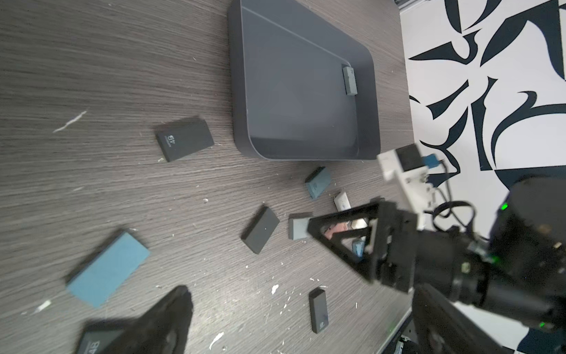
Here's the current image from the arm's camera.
Along the viewing direction, how far away is the surface at (205, 40), in centimeters?
Answer:
24.7
Along the viewing direction, how far away is the surface at (49, 157), in centimeters?
Answer:
17.0
Along the viewing direction, how far away is the surface at (93, 308), in centimeters?
Answer:
18.0
Along the viewing direction, how far away is the surface at (557, 249), in centimeters?
Answer:
12.0
Along the viewing direction, how far away is the surface at (497, 43), in centimeters?
Answer:
52.0
